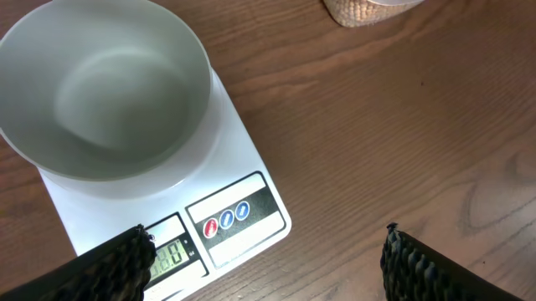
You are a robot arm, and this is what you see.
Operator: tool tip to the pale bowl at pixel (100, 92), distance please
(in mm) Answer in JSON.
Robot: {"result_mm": 177}
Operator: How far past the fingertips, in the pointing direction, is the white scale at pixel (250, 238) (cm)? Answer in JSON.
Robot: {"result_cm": 9.8}
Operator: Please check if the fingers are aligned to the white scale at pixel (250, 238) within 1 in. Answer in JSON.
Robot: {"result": false}
